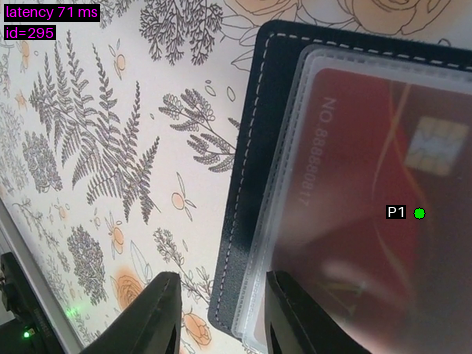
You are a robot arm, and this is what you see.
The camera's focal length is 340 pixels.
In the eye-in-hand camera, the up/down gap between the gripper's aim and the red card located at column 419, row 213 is 3 cm up.
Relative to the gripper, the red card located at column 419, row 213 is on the right.
